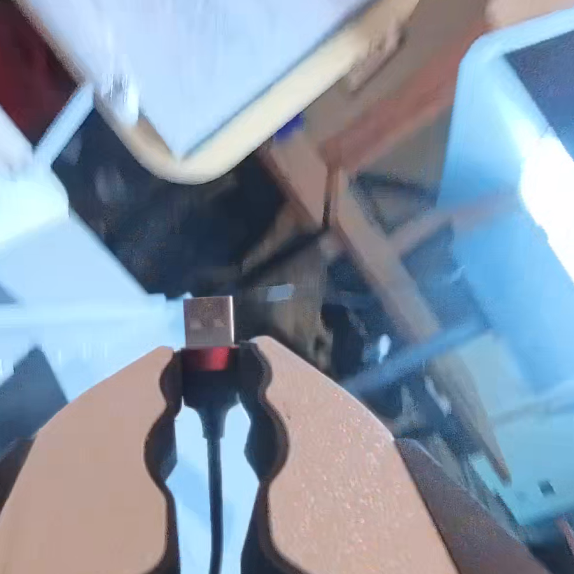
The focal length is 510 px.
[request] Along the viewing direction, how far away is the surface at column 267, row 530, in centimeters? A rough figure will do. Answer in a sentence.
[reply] The distance from the camera to the surface at column 267, row 530 is 7 cm.
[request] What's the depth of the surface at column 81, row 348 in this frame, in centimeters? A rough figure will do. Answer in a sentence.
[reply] The surface at column 81, row 348 sits 31 cm from the camera.
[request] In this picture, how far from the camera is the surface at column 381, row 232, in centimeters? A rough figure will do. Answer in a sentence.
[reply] From the lens, the surface at column 381, row 232 is about 244 cm away.
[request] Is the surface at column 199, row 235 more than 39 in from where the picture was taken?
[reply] yes
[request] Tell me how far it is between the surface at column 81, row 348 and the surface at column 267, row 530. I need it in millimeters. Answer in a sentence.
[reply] A straight line from the surface at column 81, row 348 to the surface at column 267, row 530 would be 266 mm long.
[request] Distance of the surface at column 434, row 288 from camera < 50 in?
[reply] no
